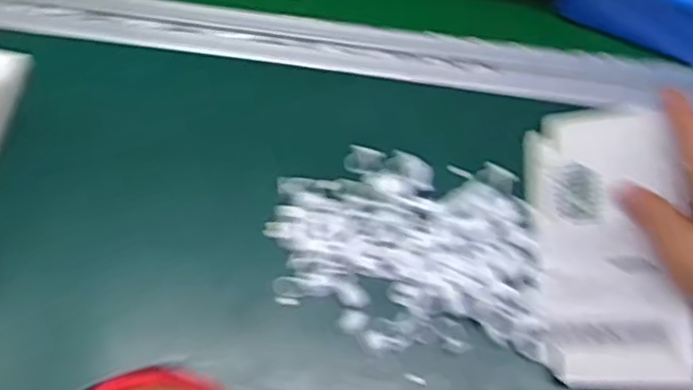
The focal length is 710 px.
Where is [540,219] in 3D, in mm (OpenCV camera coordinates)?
(127, 15, 475)

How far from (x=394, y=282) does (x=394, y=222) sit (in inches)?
1.50

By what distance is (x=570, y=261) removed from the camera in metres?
0.462

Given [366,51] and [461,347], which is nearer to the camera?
[461,347]

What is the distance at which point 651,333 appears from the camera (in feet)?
1.370

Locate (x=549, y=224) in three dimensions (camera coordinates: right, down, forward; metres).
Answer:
(0.132, 0.018, 0.474)

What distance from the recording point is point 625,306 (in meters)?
0.431

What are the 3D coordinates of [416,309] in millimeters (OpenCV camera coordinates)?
(42, 69, 444)

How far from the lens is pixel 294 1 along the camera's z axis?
1.735ft

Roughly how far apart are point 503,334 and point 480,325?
15 millimetres

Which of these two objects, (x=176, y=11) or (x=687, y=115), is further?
(x=176, y=11)

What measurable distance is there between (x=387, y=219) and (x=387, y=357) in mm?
85

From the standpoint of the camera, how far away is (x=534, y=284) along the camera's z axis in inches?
18.34

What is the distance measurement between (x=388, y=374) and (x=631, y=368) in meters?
0.136

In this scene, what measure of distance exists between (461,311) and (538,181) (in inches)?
4.21

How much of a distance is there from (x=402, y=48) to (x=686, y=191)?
8.30 inches

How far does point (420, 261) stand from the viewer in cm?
45.3

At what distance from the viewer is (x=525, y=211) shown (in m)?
0.473

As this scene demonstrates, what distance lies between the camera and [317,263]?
0.444 metres

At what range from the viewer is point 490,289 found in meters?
0.449

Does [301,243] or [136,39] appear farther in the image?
[136,39]
